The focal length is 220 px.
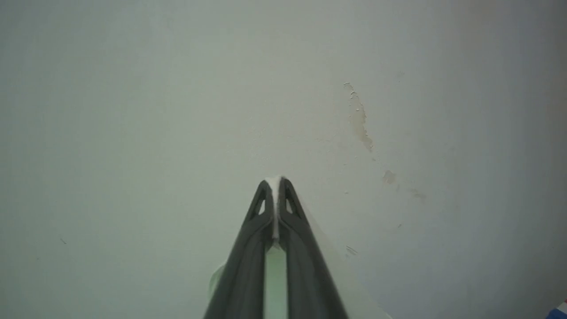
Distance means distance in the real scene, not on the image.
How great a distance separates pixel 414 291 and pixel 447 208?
0.346ft

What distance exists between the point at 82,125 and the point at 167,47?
13.1 cm

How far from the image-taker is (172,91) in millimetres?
254

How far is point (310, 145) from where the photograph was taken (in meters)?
0.26

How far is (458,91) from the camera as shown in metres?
0.29

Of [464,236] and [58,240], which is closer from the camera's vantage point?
[58,240]

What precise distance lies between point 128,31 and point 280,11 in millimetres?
186

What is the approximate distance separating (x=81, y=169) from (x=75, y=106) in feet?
0.24

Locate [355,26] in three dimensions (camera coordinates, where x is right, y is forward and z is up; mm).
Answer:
(96, 280, 164)

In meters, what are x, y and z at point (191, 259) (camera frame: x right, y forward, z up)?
(-0.095, 0.230, -0.112)

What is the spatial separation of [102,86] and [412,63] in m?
0.38

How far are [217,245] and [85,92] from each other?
231mm

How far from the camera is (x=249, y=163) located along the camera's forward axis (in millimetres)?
251

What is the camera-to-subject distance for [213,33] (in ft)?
0.87

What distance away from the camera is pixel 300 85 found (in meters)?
0.27

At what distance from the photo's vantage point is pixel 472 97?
288 mm

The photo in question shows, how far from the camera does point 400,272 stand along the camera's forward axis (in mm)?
245

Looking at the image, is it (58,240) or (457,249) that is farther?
(457,249)

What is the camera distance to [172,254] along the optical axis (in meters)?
0.23

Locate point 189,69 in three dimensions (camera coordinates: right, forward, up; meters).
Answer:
(-0.110, 0.260, 0.100)
